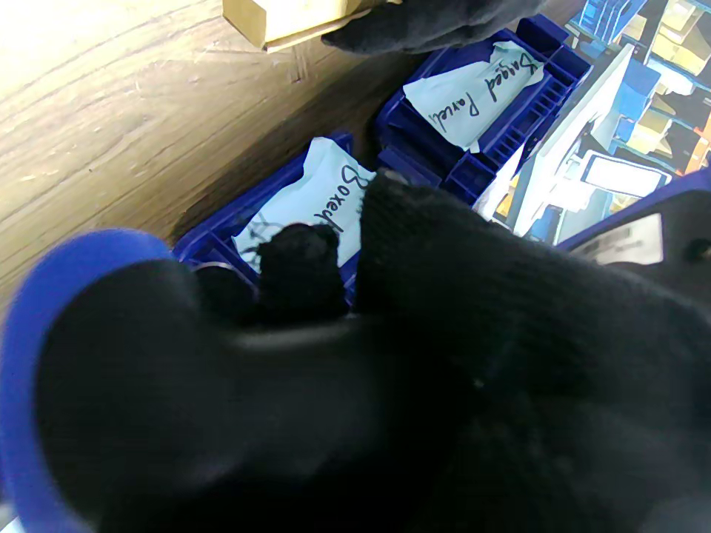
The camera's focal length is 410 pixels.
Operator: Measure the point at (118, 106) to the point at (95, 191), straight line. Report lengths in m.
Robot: 0.051 meters.
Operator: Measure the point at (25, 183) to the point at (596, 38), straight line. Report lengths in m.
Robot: 1.155 meters.
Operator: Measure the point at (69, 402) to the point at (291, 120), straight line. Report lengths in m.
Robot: 0.289 meters.
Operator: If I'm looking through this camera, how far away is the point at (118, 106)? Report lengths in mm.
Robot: 200 millimeters.
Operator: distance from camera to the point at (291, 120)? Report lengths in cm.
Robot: 32.1 centimeters.
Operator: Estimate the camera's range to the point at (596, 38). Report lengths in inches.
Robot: 36.7 inches.
